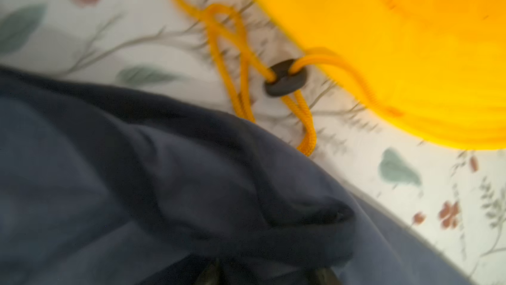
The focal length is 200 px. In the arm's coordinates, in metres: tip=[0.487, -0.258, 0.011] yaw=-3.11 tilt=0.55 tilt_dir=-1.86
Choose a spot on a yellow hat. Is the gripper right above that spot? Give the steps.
Yellow hat: at (458, 46)
Going straight down, the gripper lands at: (267, 264)
Offset right in the image ≈ 0.095 m
Offset up in the image ≈ 0.102 m
Image right, in the arm's axes = (cos(yaw), sin(yaw)) = (cos(-3.11), sin(-3.11)) = (-1.000, -0.032)
Image up, in the arm's axes = (-sin(yaw), cos(yaw)) = (0.032, -1.000)
Move = offset right * image right + offset up * image up = 0.095 * (-1.000, -0.032) + 0.102 * (0.032, -1.000) = (-0.092, -0.105) m
New position = tip + move = (0.487, -0.258) + (-0.092, -0.105) = (0.395, -0.363) m
Distance to move = sqrt((-0.092)^2 + (-0.105)^2) = 0.140 m
Lined up (within 0.02 m)? 0.140 >= 0.02, so no
